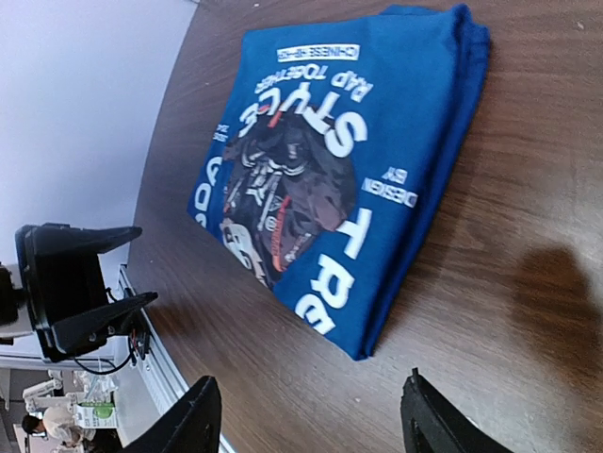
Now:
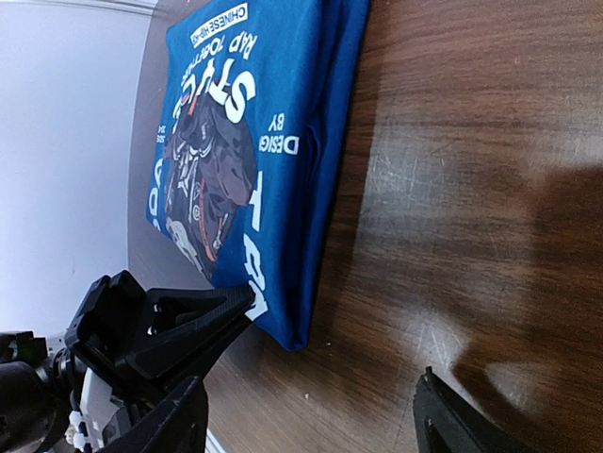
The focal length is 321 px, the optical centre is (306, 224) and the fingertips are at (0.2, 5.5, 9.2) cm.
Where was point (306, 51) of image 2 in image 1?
[437, 127]
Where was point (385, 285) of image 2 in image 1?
[458, 318]
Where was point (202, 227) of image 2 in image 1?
[275, 239]
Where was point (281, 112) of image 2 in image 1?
[401, 168]
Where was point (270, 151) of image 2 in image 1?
[384, 197]
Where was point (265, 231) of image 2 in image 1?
[365, 261]
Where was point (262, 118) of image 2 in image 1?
[372, 163]
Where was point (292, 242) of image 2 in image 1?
[387, 273]
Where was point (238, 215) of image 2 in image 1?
[322, 238]
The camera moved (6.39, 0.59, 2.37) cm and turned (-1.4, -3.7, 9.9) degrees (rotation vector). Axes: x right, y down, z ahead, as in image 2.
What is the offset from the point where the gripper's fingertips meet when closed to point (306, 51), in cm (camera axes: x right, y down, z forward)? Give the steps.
Same point in image 1: (437, 127)
Lens distortion: too large to triangulate
Depth by eye ≈ 12.0 cm
Right of the camera ≈ 0.0 cm
Down from the camera ≈ -7.2 cm
Offset = (right, down, depth) - fingertips = (0.0, -7.2, 12.0) - (0.2, 5.5, 9.2) = (-0.2, -12.7, 2.8) cm
Is that point where the fingertips would close? no
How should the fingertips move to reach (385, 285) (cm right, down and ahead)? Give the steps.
Same point in image 1: (458, 318)
Lens distortion: too large to triangulate
Depth by eye ≈ 12.1 cm
Right of the camera ≈ 3.1 cm
Down from the camera ≈ 2.4 cm
Offset = (right, down, depth) - fingertips = (3.1, 2.4, 12.1) - (0.2, 5.5, 9.2) = (2.9, -3.1, 2.9) cm
Is that point where the fingertips would close? no
